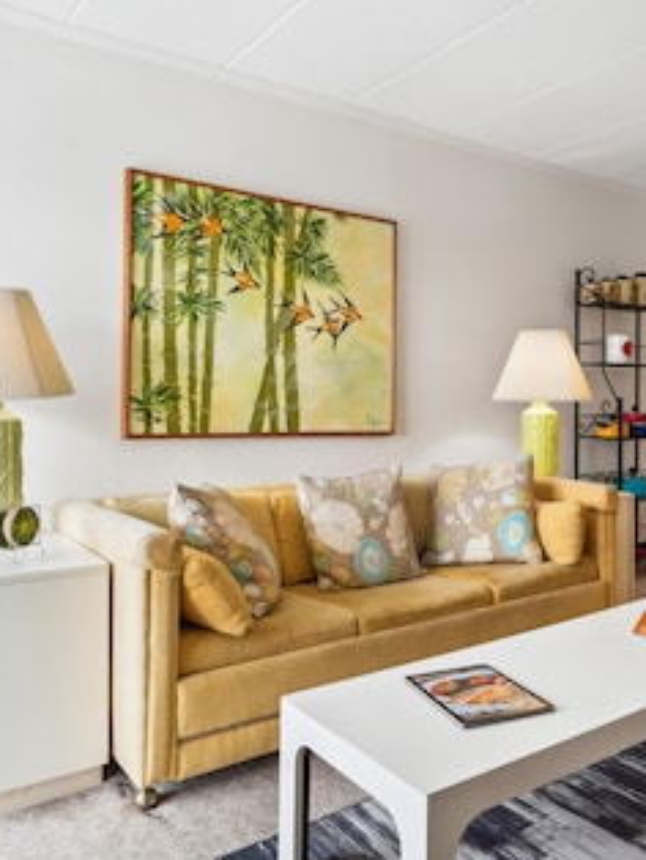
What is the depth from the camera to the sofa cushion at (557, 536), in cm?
306.8
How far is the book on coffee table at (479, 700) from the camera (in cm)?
168.0
